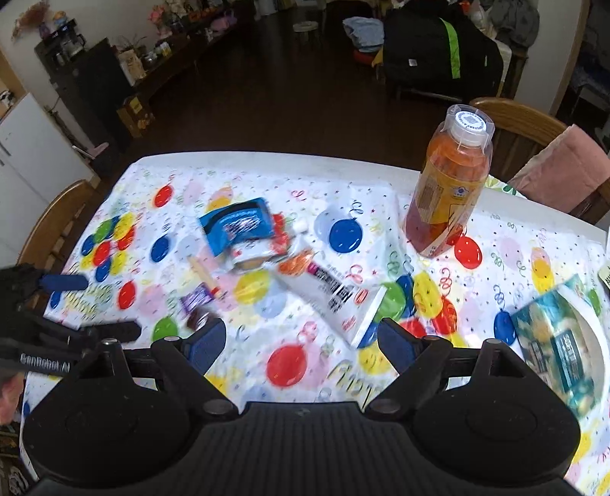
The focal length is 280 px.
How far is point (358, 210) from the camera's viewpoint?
37.8 cm

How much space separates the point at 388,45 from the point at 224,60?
186.9cm

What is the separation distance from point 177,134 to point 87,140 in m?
0.935

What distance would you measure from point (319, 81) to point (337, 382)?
2.079 metres

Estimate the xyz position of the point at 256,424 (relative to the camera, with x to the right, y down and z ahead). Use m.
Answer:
(-0.009, 0.034, 0.050)

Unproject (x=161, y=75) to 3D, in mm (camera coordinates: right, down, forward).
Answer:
(-1303, -1657, 2029)

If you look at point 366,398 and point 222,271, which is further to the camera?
point 222,271

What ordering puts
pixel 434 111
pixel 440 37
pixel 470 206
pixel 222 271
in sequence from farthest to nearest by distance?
pixel 434 111 → pixel 440 37 → pixel 222 271 → pixel 470 206

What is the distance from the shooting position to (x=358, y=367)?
0.939ft

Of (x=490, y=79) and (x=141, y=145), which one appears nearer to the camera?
(x=490, y=79)

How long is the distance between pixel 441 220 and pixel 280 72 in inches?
89.03

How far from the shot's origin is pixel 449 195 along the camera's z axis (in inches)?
9.26

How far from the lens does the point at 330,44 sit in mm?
2181

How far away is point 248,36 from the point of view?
8.762ft

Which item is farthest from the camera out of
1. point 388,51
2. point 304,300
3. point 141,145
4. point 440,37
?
point 141,145

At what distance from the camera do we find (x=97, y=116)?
1.553 m

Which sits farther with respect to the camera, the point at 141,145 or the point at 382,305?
the point at 141,145

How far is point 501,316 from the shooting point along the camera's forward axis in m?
0.279

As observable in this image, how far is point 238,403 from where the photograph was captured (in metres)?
0.285

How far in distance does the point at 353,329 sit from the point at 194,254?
241mm

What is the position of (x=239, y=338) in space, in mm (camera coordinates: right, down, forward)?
(-73, 99, 321)

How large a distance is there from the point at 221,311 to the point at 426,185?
0.274 meters

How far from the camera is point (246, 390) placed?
29.0 cm
